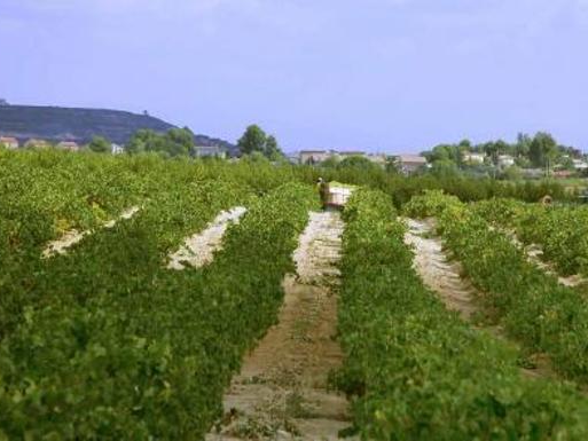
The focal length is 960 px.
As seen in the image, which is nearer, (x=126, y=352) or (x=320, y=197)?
(x=126, y=352)

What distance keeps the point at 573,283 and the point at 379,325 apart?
10.3 metres

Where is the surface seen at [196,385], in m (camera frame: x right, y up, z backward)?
(-0.62, -1.04, -6.09)

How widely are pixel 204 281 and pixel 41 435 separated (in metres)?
4.67

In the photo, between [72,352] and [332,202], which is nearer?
[72,352]

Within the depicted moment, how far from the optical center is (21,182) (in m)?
22.5

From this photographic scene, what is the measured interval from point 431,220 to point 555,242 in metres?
12.5

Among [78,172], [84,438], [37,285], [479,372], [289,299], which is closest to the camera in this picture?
[84,438]

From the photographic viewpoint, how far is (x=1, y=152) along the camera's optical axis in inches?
1243

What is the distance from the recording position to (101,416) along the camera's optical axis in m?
4.84

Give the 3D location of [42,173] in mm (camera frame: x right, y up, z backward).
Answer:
(-6817, 1276, -26211)

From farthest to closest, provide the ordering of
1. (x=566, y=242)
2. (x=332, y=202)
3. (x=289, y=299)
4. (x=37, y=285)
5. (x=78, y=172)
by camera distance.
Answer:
1. (x=332, y=202)
2. (x=78, y=172)
3. (x=566, y=242)
4. (x=289, y=299)
5. (x=37, y=285)

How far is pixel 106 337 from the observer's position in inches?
226

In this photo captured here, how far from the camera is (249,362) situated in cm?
1043

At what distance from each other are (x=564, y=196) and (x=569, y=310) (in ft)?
104

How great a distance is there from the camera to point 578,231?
790 inches

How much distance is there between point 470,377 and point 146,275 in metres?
4.98

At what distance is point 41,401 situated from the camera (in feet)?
15.6

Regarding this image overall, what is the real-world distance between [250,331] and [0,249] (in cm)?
389

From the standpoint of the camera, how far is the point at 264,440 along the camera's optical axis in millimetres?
7198

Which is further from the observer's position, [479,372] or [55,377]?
[479,372]

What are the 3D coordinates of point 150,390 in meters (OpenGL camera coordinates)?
(-0.79, -0.94, -5.34)

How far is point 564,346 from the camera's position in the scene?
9092 mm
